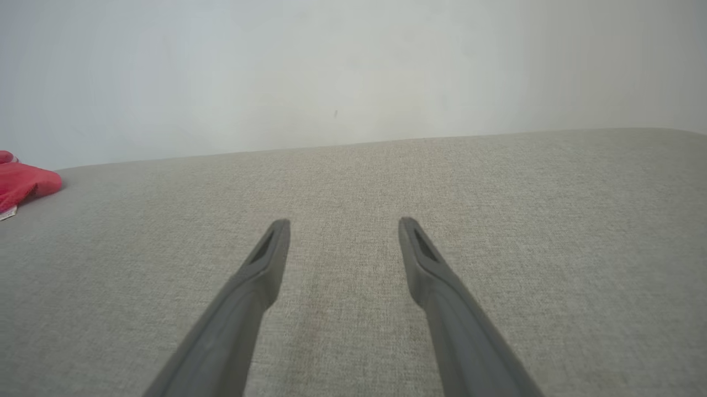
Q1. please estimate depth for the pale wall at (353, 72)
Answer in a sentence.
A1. The pale wall at (353, 72) sits about 0.426 m away.

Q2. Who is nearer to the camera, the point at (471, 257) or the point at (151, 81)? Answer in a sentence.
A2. The point at (471, 257) is in front.

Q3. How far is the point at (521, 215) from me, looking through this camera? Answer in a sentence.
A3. That's 0.178 m.

